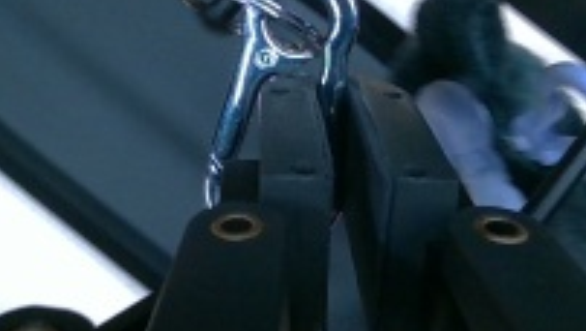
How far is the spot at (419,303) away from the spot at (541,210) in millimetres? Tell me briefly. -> Straight-line distance, the spot at (419,303) to the spot at (541,210): 26 millimetres.
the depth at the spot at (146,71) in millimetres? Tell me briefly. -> The distance from the camera to the spot at (146,71) is 294 millimetres.
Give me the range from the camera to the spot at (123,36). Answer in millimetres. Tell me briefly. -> The camera sees the spot at (123,36) at a depth of 293 millimetres.
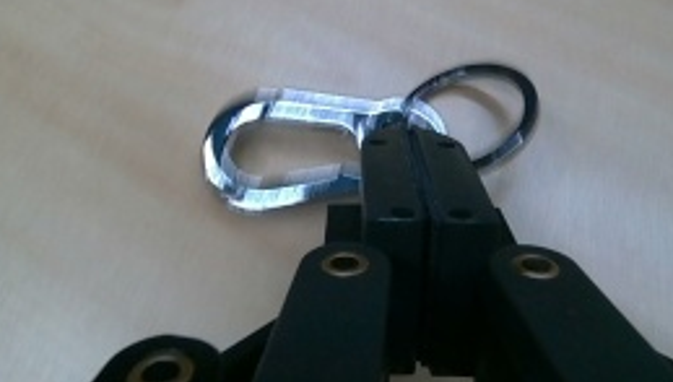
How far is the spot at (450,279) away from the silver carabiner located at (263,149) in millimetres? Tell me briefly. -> Straight-line distance, the spot at (450,279) to the silver carabiner located at (263,149): 68 millimetres.
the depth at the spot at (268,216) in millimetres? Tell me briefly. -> The distance from the camera to the spot at (268,216) is 118 millimetres.
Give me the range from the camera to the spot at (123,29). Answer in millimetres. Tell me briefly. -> The camera sees the spot at (123,29) at a depth of 143 millimetres.
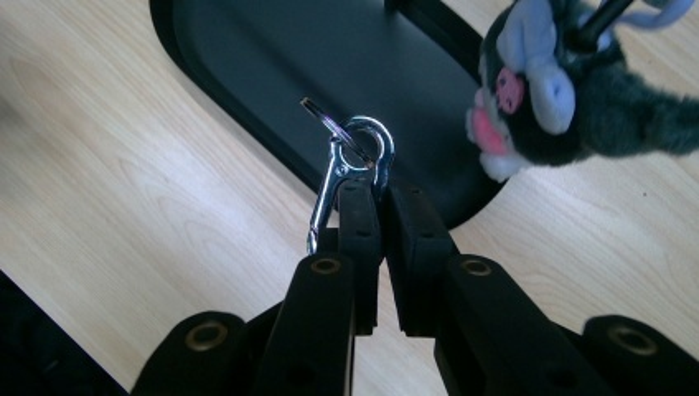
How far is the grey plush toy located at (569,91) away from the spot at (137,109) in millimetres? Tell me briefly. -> Straight-line distance, the grey plush toy located at (569,91) to the spot at (137,109): 299 millimetres.
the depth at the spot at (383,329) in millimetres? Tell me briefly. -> The distance from the camera to the spot at (383,329) is 275 millimetres.
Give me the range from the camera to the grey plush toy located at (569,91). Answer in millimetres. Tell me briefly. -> The camera sees the grey plush toy located at (569,91) at a depth of 129 millimetres.
